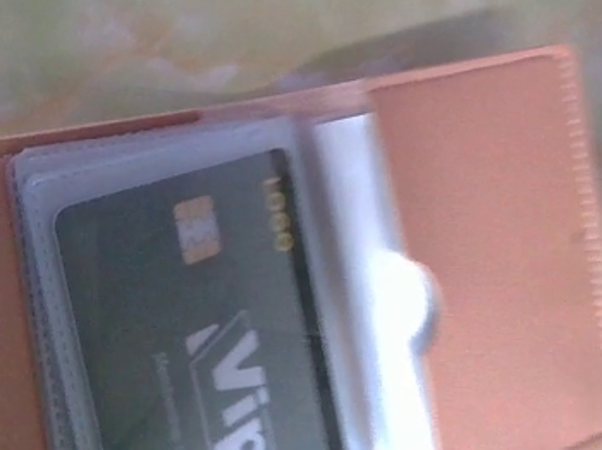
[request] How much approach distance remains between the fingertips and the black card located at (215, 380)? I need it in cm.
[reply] about 1.2 centimetres
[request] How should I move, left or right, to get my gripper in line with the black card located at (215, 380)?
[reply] left
